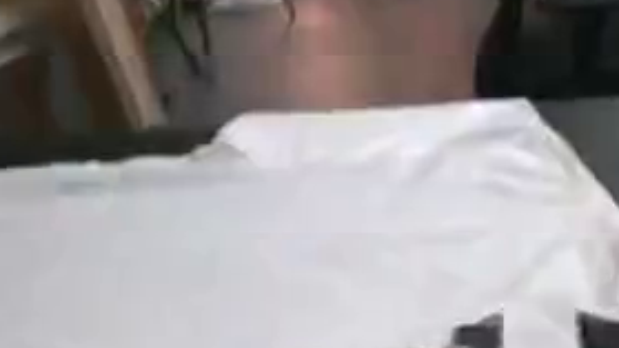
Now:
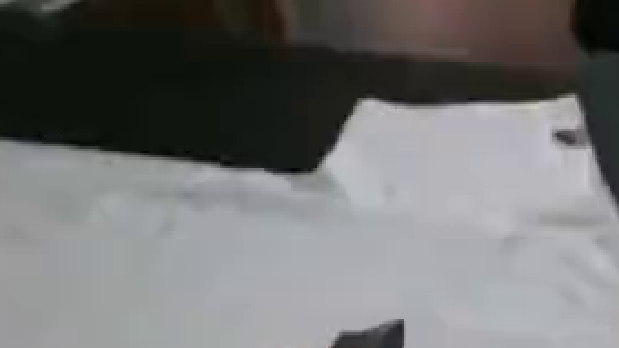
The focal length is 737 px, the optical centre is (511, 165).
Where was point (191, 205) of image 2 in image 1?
out of view
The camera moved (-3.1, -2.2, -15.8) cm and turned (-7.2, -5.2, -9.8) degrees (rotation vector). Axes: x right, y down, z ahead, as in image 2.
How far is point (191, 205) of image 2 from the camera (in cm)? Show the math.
In image 1: out of view, so can't triangulate
Depth by eye ≈ 48.8 cm
